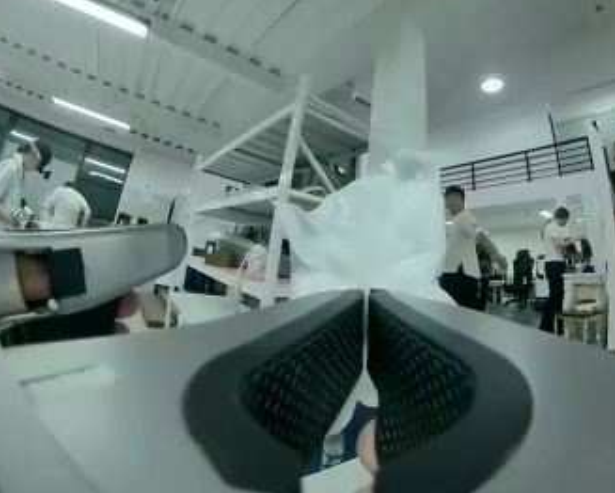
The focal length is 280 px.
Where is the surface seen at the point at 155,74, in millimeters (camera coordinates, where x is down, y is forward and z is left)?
(-1901, 2915, 1944)

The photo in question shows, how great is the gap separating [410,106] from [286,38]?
144.4 centimetres

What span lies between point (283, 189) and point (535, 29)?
6.07 m

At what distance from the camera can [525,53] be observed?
3906 millimetres

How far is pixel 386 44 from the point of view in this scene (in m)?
1.42

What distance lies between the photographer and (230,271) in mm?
1783

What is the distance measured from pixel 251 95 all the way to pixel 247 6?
1417mm

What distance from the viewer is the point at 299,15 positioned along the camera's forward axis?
5.695 feet

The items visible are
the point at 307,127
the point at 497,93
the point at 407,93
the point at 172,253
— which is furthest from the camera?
the point at 497,93

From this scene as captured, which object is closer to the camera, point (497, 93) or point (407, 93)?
point (407, 93)

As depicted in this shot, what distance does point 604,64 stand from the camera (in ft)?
9.54

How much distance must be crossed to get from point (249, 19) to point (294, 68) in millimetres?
703

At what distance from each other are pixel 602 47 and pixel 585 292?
5380 millimetres

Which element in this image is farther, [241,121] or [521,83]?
[521,83]

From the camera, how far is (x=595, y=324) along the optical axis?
191.6 centimetres

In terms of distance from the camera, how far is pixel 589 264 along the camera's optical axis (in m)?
2.19

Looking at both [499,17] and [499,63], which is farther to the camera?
[499,63]

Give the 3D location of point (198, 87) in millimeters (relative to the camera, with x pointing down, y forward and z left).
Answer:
(-1832, 3100, 1420)

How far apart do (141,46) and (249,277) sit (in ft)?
9.09

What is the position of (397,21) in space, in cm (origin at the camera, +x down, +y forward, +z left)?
(-139.4, 134.7, -53.0)

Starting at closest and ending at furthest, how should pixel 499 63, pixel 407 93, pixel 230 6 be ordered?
pixel 407 93 < pixel 230 6 < pixel 499 63

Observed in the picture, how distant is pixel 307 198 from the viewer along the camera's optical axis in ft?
4.37

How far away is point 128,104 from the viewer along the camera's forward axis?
11.766ft
